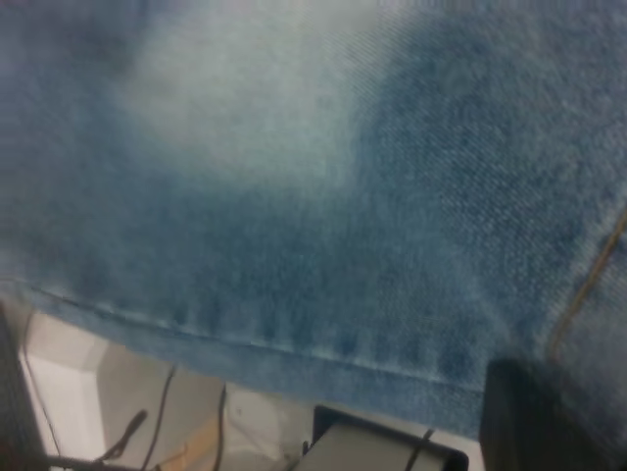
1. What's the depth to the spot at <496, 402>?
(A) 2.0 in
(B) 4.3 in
B
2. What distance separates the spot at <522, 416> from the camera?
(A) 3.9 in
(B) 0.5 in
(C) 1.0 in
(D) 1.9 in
A
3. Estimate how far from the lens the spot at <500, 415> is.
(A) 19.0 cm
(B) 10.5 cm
B
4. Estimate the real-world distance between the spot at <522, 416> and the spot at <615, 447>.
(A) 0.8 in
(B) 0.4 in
A
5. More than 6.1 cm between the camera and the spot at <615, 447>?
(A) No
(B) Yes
B
